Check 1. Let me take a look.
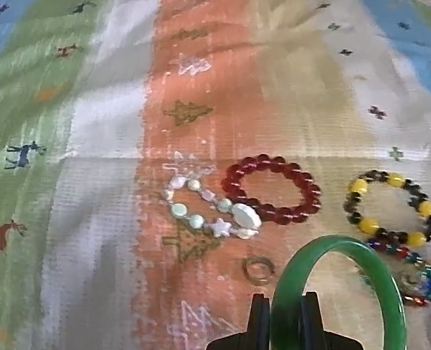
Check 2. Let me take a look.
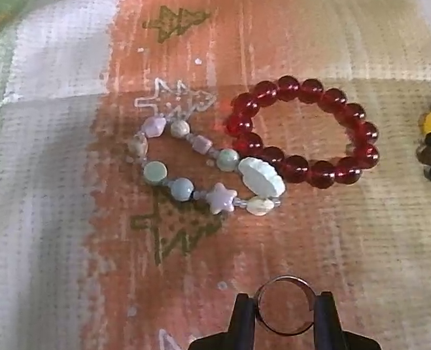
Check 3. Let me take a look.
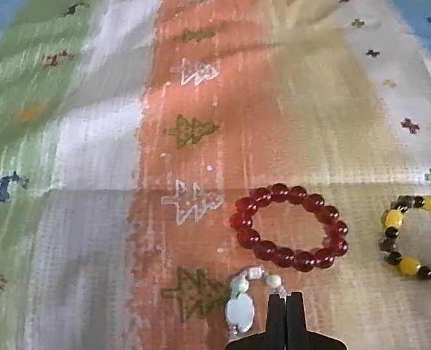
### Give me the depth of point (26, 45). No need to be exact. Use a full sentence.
Looking through the camera, point (26, 45) is about 386 mm away.

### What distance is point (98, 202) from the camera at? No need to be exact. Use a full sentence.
Relative to the camera, point (98, 202) sits at a depth of 271 mm.

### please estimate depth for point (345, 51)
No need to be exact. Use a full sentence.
The distance between the lens and point (345, 51) is 397 mm.

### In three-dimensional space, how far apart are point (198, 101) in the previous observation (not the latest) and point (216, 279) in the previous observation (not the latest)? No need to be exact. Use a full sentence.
The Euclidean distance from point (198, 101) in the previous observation (not the latest) to point (216, 279) in the previous observation (not the latest) measures 95 mm.

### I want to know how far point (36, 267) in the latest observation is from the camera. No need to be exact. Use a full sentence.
Looking through the camera, point (36, 267) in the latest observation is about 235 mm away.

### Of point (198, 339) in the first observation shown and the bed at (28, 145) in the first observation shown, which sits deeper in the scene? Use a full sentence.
As for point (198, 339) in the first observation shown and the bed at (28, 145) in the first observation shown, the farther away is the bed at (28, 145) in the first observation shown.

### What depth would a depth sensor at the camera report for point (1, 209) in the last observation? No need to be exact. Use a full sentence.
As far as I can tell, point (1, 209) in the last observation is 260 mm from the camera.

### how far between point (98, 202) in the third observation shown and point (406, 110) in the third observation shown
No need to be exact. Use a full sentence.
Measured point to point, point (98, 202) in the third observation shown and point (406, 110) in the third observation shown are 279 mm apart.

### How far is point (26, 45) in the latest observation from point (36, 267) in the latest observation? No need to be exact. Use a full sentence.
Measured point to point, point (26, 45) in the latest observation and point (36, 267) in the latest observation are 263 mm apart.

